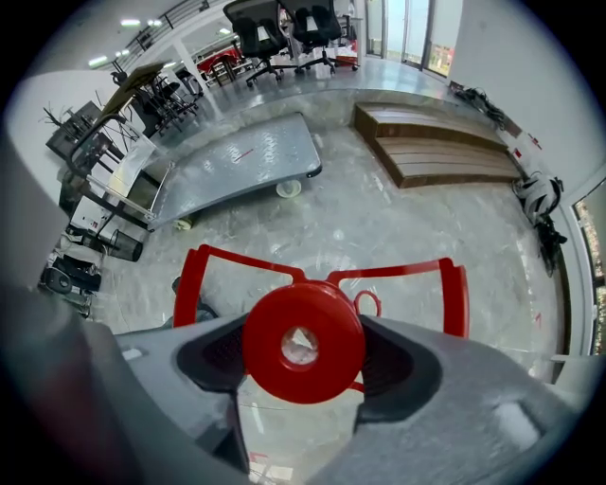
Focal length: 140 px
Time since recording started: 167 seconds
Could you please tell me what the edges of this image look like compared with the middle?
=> The corners are dark and the view looks curved, as if taken through a fisheye lens.
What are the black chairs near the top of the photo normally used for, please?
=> They are normally used for sitting on, such as when working at a desk.
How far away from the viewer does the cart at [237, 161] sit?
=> Roughly 24.6 inches from the viewpoint.
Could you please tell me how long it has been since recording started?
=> 167 seconds
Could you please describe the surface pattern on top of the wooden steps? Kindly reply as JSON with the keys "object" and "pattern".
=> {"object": "wooden steps", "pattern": "parallel plank lines"}
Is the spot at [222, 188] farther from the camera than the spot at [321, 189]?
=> Nope.
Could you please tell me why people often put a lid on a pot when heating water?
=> A lid keeps the heat in, so the water boils faster.
